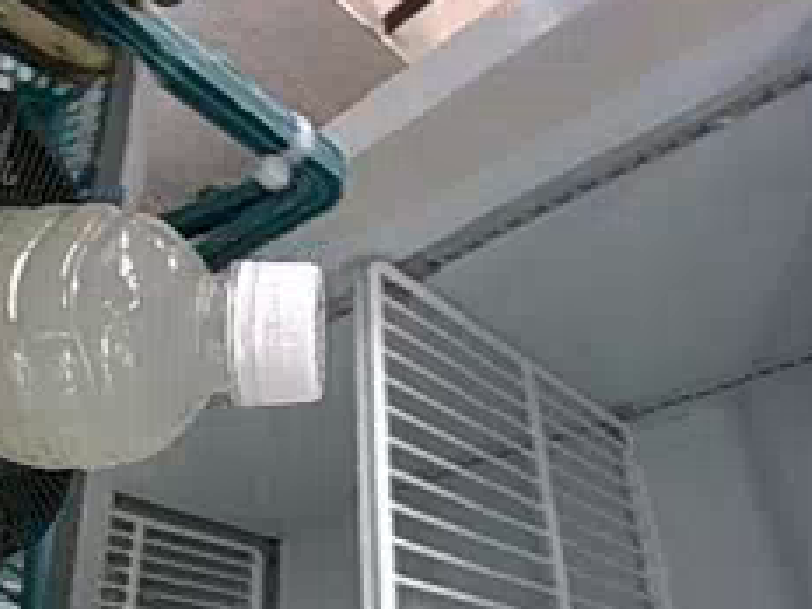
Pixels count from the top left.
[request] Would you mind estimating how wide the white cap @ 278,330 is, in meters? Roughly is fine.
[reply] 0.02 meters, roughly.
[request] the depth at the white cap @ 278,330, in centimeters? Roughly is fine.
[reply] Close to 16 centimeters.
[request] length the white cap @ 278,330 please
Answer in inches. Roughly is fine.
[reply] Around 1 inch, longest side.
